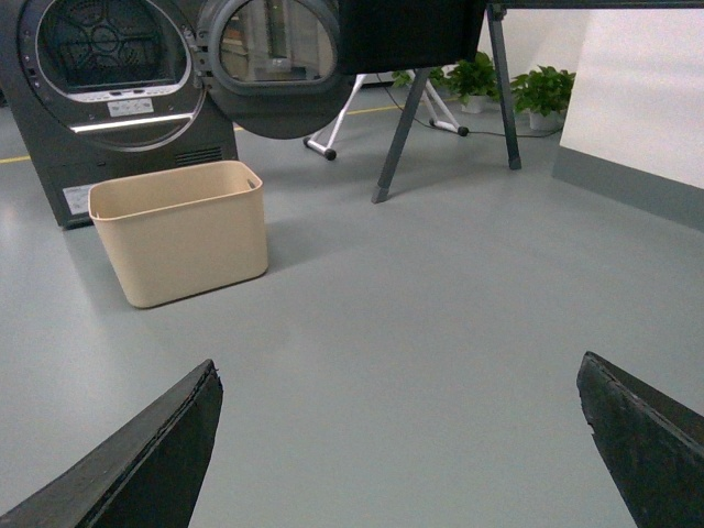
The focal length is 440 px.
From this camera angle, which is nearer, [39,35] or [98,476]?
[98,476]

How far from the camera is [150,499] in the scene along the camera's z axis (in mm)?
73

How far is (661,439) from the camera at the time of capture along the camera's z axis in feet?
0.247

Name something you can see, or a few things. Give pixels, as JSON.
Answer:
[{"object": "hamper", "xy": [182, 231]}]

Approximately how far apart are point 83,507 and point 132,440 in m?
0.013

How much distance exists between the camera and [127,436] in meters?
0.074

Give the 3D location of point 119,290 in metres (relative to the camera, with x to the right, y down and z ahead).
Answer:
(-0.584, 0.054, 1.092)

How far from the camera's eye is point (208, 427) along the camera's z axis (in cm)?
9.3

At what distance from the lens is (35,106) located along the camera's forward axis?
45.29 inches

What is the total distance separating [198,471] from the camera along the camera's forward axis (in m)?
0.088

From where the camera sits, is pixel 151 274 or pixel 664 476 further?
pixel 151 274

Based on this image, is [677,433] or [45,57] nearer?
[677,433]

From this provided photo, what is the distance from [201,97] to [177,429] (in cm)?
140.1

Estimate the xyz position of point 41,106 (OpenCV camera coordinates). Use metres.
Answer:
(-0.828, -0.435, 1.155)

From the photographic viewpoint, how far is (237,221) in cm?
100.4

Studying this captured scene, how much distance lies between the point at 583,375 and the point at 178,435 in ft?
0.282

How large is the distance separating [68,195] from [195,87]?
0.491 meters

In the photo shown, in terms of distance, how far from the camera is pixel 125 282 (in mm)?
973
